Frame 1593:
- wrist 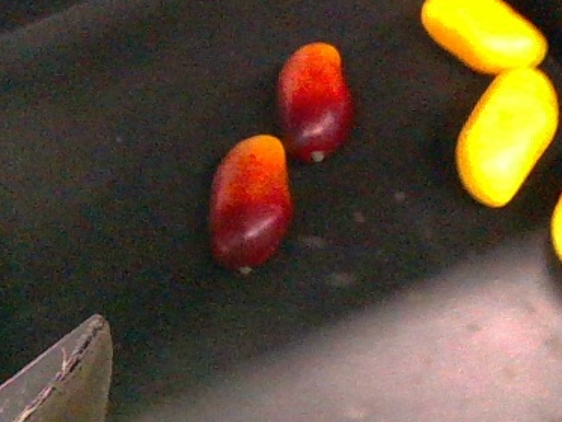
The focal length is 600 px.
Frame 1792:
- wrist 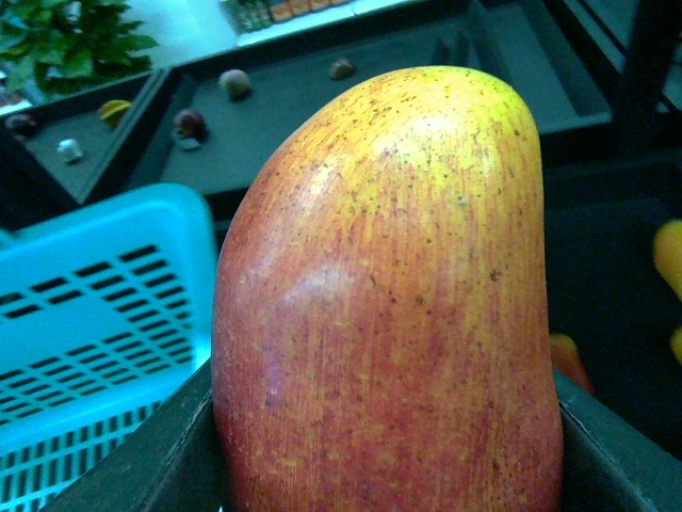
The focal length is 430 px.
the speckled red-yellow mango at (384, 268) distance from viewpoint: 5.9 cm
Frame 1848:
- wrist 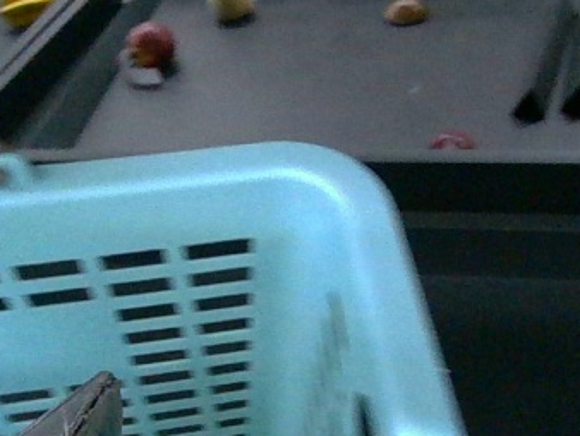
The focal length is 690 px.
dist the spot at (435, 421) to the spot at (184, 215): 11.4 cm
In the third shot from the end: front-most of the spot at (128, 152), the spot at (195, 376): The spot at (195, 376)
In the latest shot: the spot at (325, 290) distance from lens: 23.7 cm
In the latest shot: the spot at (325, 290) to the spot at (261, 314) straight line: 4.8 cm
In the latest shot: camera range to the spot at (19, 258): 24.3 cm
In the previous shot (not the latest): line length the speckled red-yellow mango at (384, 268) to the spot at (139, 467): 4.6 cm
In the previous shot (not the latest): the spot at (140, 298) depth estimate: 29.1 cm
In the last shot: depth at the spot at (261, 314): 27.7 cm
